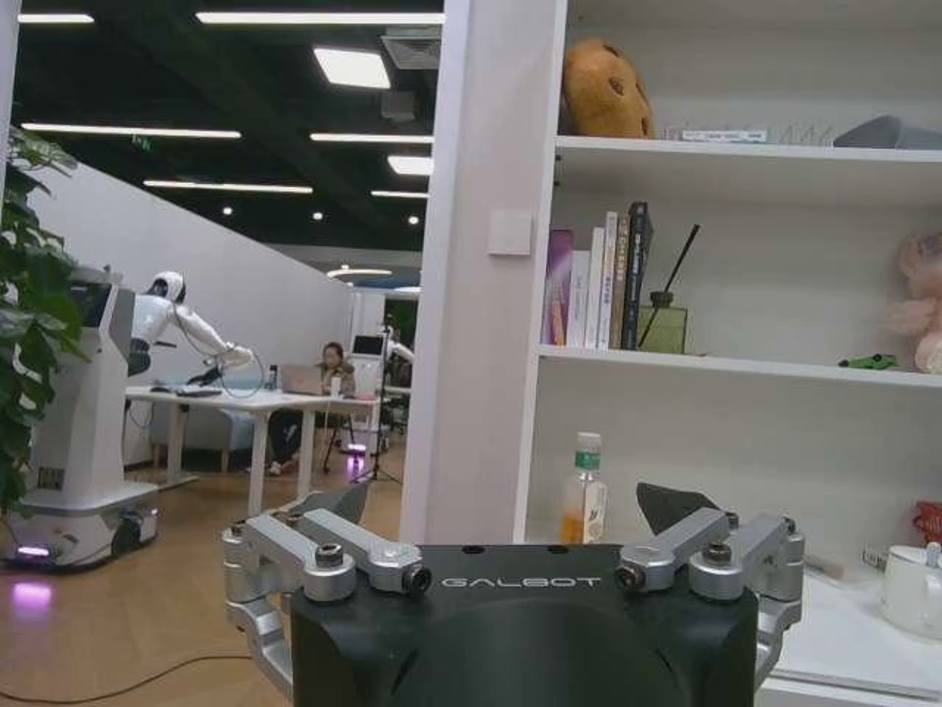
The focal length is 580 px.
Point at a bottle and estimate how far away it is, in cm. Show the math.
Location: (583, 497)
Opposite edges: (566, 486), (605, 490)
Apparent size = √((605 - 566)² + (490 - 486)²) = 39 px
Actual size ≈ 6.4 cm
Distance = focal length · actual size / apparent size = 580 · 6.4 / 39 = 95.2 cm
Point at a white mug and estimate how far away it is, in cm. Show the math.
Location: (914, 567)
Opposite edges: (911, 547), (911, 631)
Apparent size = 631 - 547 = 84 px
Actual size ≈ 10.9 cm
Distance = focal length · actual size / apparent size = 580 · 10.9 / 84 = 75.3 cm
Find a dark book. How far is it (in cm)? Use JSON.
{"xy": [620, 283], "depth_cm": 98.2}
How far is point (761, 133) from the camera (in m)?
0.989
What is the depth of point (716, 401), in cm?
113.6
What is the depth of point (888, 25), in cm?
108.6
